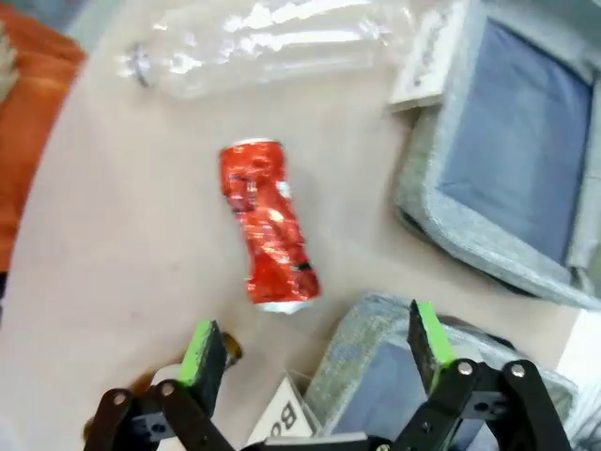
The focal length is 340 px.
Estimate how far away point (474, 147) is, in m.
0.278
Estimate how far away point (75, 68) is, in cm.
28.2
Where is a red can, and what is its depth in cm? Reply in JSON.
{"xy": [283, 284], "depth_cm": 23.7}
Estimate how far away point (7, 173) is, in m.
0.266
